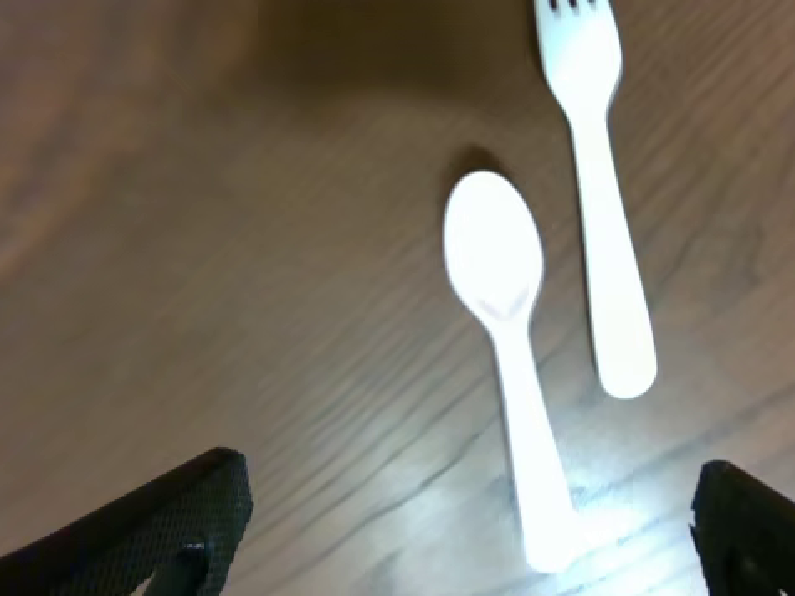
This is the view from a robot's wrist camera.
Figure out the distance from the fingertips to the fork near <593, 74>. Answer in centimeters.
14.1 cm

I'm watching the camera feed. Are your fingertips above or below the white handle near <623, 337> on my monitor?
below

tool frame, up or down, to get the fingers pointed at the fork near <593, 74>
up

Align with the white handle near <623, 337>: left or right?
right

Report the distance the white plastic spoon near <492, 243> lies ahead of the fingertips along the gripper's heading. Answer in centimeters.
11.4 cm

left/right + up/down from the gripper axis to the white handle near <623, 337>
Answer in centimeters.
right: 5.8 cm; down: 2.7 cm

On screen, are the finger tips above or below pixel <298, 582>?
above

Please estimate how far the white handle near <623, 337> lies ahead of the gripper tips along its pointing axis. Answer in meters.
0.108 m

